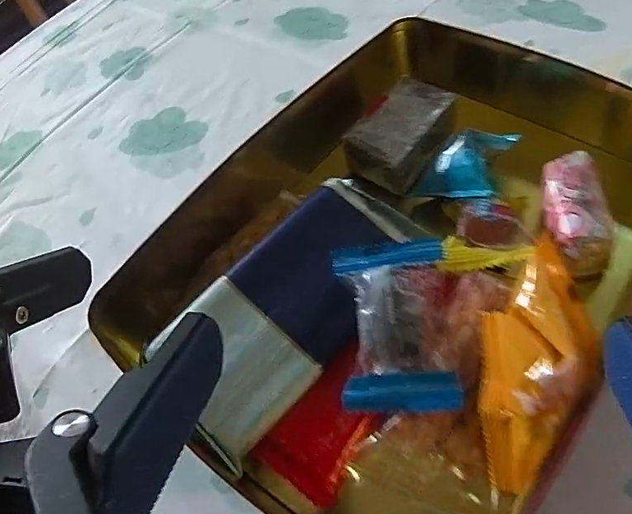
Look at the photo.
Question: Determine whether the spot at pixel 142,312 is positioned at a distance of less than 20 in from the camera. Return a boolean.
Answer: true

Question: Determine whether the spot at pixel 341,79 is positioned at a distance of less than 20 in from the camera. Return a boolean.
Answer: true

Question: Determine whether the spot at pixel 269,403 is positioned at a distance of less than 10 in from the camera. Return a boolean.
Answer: true

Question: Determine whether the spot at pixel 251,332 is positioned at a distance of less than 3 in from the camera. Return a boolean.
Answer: false

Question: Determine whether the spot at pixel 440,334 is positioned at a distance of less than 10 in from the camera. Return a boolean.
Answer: true

